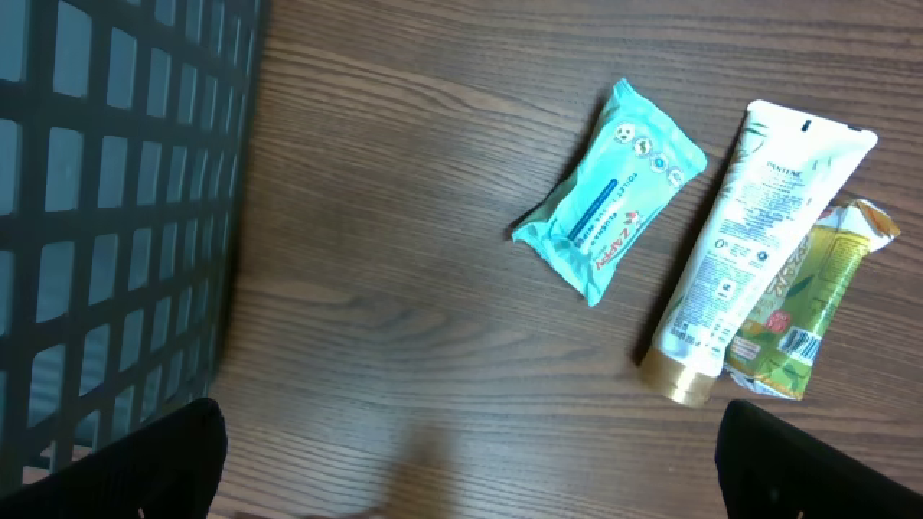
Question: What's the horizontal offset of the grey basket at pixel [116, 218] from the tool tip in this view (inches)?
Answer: Left by 5.3 inches.

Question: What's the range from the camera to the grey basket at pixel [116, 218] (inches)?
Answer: 7.0 inches.

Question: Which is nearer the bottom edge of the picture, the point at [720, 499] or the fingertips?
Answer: The point at [720, 499].

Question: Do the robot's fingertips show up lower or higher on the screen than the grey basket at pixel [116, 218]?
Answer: Lower.

